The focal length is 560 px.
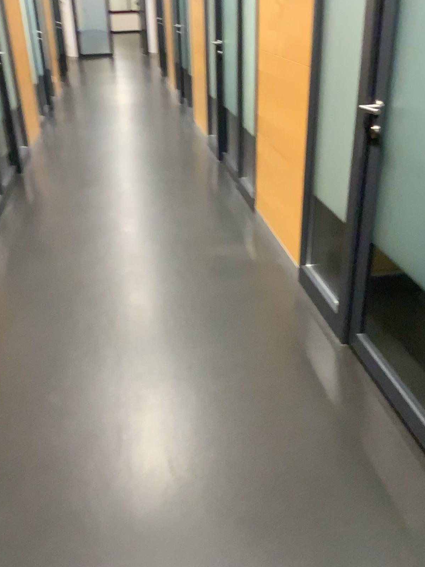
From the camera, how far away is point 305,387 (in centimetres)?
224

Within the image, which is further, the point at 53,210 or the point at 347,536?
the point at 53,210

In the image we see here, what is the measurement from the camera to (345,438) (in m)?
1.97

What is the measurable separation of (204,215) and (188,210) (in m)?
0.16

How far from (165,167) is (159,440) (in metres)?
3.39

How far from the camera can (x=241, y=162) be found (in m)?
4.18

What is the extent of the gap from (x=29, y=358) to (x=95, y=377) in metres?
0.35

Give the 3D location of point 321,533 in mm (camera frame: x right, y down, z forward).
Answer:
(313, 720, 1619)

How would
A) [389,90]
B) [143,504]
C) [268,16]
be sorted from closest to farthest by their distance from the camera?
1. [143,504]
2. [389,90]
3. [268,16]

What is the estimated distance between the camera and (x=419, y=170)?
1.77 meters

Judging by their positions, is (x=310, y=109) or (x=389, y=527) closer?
(x=389, y=527)

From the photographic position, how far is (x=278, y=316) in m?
2.76

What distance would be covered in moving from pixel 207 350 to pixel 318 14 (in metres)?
1.53

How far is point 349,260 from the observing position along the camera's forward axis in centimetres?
226

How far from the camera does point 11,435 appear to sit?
6.62ft

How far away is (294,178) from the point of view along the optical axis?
9.52ft

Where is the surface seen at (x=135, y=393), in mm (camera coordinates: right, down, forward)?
(-306, 436, 2234)

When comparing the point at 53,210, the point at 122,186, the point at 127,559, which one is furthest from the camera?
the point at 122,186

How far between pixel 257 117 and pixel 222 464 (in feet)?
6.58

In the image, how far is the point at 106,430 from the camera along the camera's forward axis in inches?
80.1

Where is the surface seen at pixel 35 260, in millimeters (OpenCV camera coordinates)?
(-1072, -139, 3385)

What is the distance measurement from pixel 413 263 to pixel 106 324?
4.88 feet

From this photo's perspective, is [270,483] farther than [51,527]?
Yes
